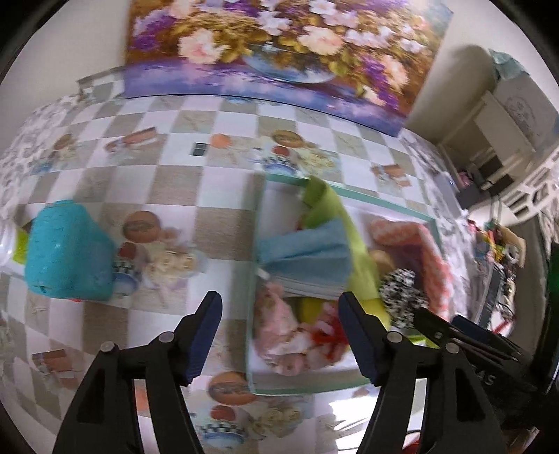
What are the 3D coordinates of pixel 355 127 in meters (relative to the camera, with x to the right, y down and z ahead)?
(0.154, -0.225, 0.369)

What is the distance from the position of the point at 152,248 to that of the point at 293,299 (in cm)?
16.0

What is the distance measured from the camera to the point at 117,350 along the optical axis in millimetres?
60

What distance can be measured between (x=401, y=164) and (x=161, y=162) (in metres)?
0.429

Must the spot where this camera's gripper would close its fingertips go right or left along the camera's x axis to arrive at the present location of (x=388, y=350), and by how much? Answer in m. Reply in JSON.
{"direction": "right", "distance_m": 0.044}

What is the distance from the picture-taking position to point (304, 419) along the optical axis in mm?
175

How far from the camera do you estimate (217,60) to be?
259 mm

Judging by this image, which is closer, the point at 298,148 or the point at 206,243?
the point at 206,243

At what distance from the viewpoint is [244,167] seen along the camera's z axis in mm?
269

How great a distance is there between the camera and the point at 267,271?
7.85 inches

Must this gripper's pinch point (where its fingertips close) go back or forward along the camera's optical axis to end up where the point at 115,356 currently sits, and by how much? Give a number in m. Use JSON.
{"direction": "back", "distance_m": 0.075}

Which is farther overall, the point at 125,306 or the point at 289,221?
the point at 289,221

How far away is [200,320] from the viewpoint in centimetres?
8.5

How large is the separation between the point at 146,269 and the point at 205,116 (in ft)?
0.820

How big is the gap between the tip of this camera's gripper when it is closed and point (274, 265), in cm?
7.3

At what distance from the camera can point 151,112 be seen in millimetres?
271

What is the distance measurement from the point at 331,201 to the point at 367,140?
247 millimetres

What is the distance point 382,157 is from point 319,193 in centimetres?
22.0

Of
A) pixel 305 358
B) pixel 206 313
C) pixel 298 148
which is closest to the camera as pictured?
pixel 206 313

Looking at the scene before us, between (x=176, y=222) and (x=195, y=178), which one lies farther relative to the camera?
(x=195, y=178)

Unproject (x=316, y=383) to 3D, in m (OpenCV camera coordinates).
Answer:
(0.040, 0.155, 0.191)

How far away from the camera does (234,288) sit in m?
0.213

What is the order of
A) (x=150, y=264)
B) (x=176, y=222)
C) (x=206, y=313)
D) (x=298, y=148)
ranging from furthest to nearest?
1. (x=298, y=148)
2. (x=176, y=222)
3. (x=150, y=264)
4. (x=206, y=313)

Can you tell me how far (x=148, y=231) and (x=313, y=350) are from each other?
20.9cm

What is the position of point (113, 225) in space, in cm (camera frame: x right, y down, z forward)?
(-19.7, -1.8, 20.0)

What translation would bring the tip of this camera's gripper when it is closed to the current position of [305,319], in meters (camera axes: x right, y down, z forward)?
(0.025, 0.039, 0.058)

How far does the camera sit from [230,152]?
0.273 metres
